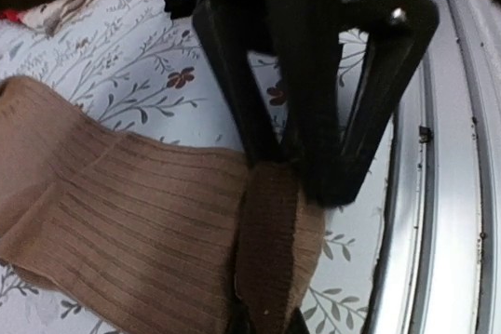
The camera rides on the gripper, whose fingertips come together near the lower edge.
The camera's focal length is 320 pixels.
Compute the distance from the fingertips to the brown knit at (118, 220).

7.6 cm.

